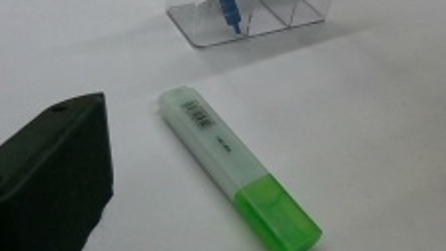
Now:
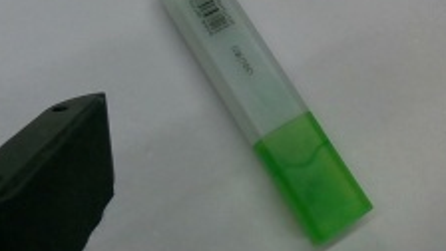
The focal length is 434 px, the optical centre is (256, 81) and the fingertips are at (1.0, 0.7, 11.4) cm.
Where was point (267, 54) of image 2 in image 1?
[240, 142]
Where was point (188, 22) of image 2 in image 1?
[184, 124]
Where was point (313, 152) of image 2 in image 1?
[276, 197]
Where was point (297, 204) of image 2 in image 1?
[268, 231]
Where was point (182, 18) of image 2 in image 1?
[180, 122]
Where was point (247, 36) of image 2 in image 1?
[226, 131]
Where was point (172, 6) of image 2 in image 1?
[173, 116]
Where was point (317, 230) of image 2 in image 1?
[284, 247]
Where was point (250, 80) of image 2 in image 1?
[228, 154]
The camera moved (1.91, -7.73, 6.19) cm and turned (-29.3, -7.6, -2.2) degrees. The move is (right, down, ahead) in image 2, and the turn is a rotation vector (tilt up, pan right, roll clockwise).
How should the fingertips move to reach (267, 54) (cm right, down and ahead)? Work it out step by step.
Same point in image 1: (240, 142)
Lens distortion: small
Without the rotation = (240, 142) rotated by (29.3, 7.6, 2.2) degrees = (302, -88)
Shift in y = -88 − 54 = -142 px
Pixels from centre = -88 − 81 = -169 px
Depth = (focal length × move down − pixels from centre × move ahead) ÷ shift = (434 × (-7.73) − (-169) × 6.19) ÷ (-142) = (-3354.82 − (-1046.11)) ÷ (-142) = -2308.71 ÷ (-142) = 16.3 cm
Right of the camera = (x − centre x) × depth ÷ focal length = (267 − 256) × 16.3 ÷ 434 = 0.4 cm
Down from the camera = (y − centre y) × depth ÷ focal length = (54 − 81) × 16.3 ÷ 434 = -1.0 cm
Offset = (right, down, depth) − fingertips = (0.4, -1.0, 16.3) − (1.0, 0.7, 11.4) = (-0.6, -1.7, 4.9) cm
If I closed now, would that point be between the fingertips? no
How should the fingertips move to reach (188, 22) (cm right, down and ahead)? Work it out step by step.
Same point in image 1: (184, 124)
Lens distortion: small
Without the rotation = (184, 124) rotated by (29.3, 7.6, 2.2) degrees = (243, -110)
Shift in y = -110 − 22 = -132 px
Pixels from centre = -110 − 81 = -191 px
Depth = (focal length × move down − pixels from centre × move ahead) ÷ shift = (434 × (-7.73) − (-191) × 6.19) ÷ (-132) = (-3354.82 − (-1182.29)) ÷ (-132) = -2172.53 ÷ (-132) = 16.5 cm
Right of the camera = (x − centre x) × depth ÷ focal length = (188 − 256) × 16.5 ÷ 434 = -2.6 cm
Down from the camera = (y − centre y) × depth ÷ focal length = (22 − 81) × 16.5 ÷ 434 = -2.2 cm
Offset = (right, down, depth) − fingertips = (-2.6, -2.2, 16.5) − (1.0, 0.7, 11.4) = (-3.6, -2.9, 5.1) cm
If I closed now, would that point be between the fingertips? no
